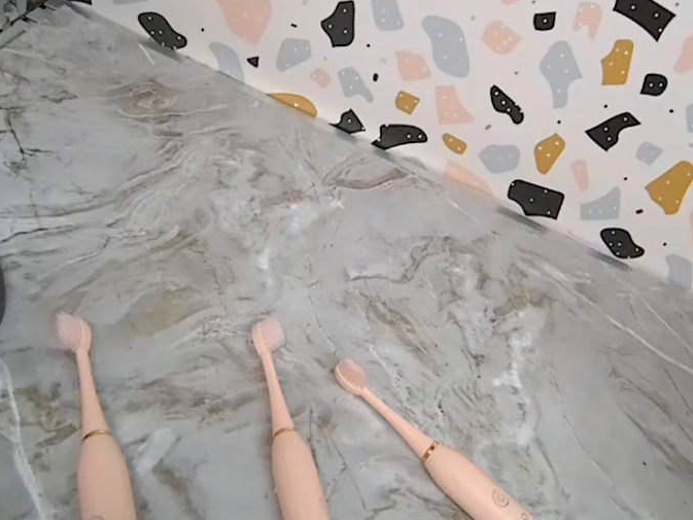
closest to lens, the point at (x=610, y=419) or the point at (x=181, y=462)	the point at (x=181, y=462)
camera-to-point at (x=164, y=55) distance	638mm
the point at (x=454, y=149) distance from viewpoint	680mm
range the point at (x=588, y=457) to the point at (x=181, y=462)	278mm
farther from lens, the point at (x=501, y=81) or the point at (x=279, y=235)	the point at (x=501, y=81)
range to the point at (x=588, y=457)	482mm
